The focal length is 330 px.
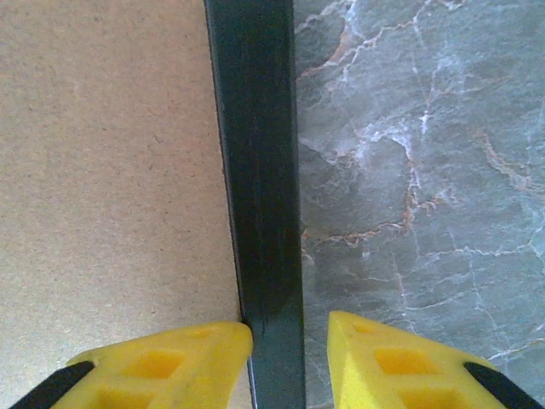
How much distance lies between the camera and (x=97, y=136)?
7.5 centimetres

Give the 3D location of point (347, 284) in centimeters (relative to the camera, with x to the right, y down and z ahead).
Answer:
(2.2, 2.5, 10.1)

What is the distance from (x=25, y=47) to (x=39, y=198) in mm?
34

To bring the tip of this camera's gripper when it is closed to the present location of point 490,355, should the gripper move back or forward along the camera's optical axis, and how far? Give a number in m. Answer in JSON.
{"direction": "forward", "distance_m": 0.022}

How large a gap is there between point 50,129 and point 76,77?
13mm

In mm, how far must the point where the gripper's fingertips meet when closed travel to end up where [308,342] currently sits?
22

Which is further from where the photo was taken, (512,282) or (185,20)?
(512,282)

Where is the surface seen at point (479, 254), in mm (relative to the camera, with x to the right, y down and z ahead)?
(61, 16, 99)

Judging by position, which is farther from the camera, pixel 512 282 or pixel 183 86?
pixel 512 282

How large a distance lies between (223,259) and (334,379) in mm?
42

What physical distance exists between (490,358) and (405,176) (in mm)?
79

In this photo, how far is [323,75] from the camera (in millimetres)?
78

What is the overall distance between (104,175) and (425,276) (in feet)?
0.307

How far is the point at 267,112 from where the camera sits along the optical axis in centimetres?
7.1

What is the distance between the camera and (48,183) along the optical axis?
7.9 centimetres

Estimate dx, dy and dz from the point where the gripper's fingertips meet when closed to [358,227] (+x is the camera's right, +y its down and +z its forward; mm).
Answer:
(23, -28, 0)

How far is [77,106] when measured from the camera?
7.3 cm

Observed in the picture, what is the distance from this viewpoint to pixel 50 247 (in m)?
0.084

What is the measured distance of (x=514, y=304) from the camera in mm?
107

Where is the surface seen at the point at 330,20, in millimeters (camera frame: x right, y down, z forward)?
(12, -40, 73)

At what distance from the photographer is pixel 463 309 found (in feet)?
0.350

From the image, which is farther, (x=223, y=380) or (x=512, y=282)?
(x=512, y=282)

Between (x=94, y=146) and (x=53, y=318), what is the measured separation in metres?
0.052

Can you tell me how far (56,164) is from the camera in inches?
3.03

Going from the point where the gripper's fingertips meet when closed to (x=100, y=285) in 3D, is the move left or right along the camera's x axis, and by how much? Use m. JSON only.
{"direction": "left", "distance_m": 0.047}
